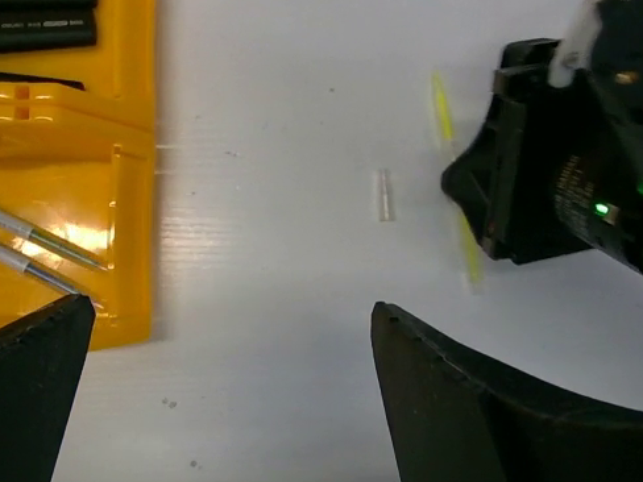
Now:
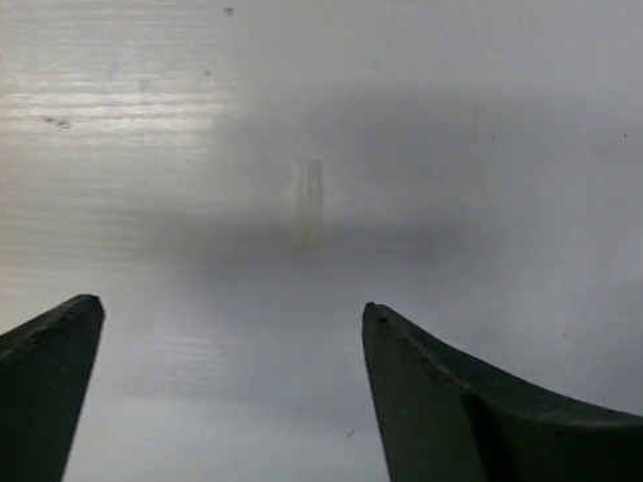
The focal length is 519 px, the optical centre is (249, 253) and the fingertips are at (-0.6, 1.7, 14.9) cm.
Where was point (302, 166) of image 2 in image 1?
[379, 173]
